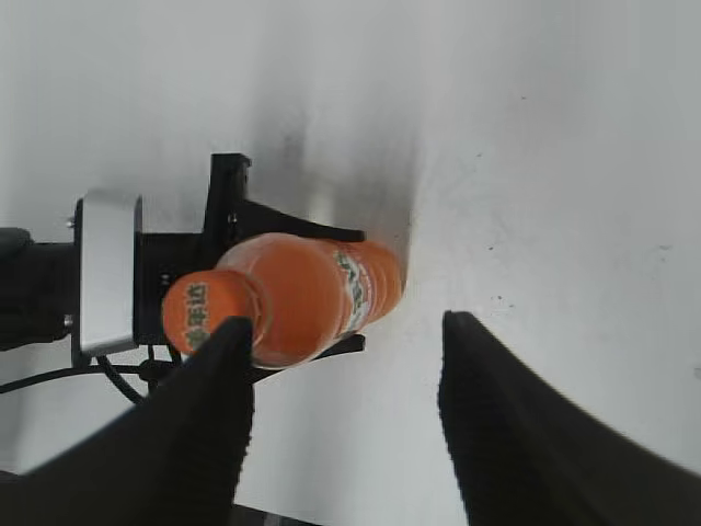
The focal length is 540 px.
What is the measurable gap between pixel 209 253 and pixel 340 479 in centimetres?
22.8

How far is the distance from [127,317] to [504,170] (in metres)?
0.265

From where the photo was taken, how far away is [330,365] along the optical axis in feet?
1.386

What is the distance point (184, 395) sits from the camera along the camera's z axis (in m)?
0.085

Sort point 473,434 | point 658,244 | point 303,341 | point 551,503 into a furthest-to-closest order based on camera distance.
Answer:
point 658,244
point 303,341
point 473,434
point 551,503

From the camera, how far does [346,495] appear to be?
1.384 ft

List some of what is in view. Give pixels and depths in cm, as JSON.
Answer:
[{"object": "cap", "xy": [203, 311], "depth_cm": 17.8}]

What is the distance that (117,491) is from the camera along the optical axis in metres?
0.061

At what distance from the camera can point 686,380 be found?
355 millimetres

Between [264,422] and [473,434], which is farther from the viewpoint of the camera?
[264,422]

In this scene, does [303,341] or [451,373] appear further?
[303,341]

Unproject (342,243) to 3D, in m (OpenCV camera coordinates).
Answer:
(-0.006, 0.000, 0.306)

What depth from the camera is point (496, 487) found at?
82mm

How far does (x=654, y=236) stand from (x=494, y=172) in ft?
0.365

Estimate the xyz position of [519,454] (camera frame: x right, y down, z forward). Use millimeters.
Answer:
(22, 28, 72)

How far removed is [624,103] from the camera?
0.360 m

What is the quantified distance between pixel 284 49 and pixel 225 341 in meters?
0.366

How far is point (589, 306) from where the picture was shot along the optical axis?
1.211 feet
